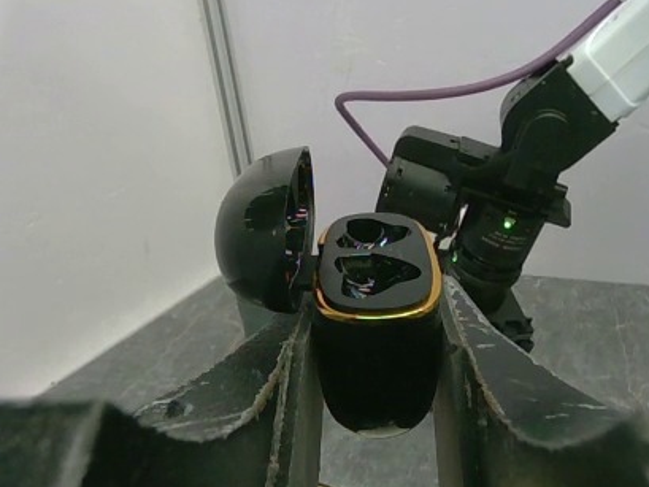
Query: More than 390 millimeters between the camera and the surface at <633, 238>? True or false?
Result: True
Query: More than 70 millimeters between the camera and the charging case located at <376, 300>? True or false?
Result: True
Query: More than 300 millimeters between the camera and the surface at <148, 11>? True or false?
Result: True
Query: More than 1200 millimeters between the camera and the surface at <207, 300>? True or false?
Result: False
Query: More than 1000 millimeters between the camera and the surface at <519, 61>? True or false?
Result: False
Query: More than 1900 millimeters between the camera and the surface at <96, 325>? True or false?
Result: False
